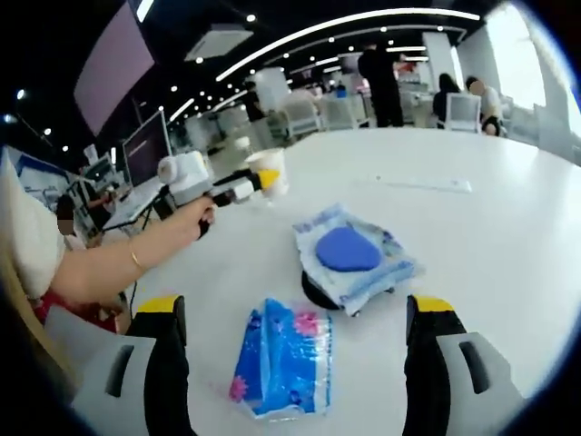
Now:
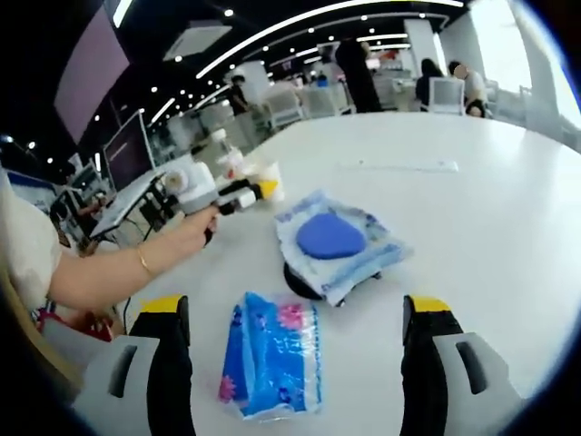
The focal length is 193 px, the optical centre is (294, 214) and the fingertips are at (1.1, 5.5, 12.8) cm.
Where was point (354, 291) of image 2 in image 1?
[369, 303]
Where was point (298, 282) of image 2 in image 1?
[316, 291]
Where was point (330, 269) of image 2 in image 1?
[347, 281]
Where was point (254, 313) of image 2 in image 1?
[272, 319]
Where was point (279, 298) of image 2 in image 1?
[295, 305]
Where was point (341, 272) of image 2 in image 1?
[357, 285]
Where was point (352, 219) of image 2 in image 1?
[369, 234]
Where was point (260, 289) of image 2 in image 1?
[279, 295]
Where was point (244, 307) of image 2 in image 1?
[264, 312]
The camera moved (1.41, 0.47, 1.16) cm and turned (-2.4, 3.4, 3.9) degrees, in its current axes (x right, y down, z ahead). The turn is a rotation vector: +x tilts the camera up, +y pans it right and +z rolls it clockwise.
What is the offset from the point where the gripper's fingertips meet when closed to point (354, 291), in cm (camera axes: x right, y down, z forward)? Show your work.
Match in image 1: (369, 303)
Lens distortion: too large to triangulate
Depth: about 19.6 cm
Right of the camera: about 6.7 cm
Down from the camera: about 8.6 cm
Offset = (right, down, depth) - fingertips = (6.7, 8.6, 19.6) - (1.1, 5.5, 12.8) = (5.6, 3.1, 6.8) cm
If I closed now, would that point be between the fingertips? no
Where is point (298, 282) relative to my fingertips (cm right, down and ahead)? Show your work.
Match in image 1: (316, 291)
Lens distortion: too large to triangulate
Depth: about 22.2 cm
Right of the camera: about 0.5 cm
Down from the camera: about 8.1 cm
Offset = (right, down, depth) - fingertips = (0.5, 8.1, 22.2) - (1.1, 5.5, 12.8) = (-0.6, 2.6, 9.4) cm
If I closed now, would that point be between the fingertips? no
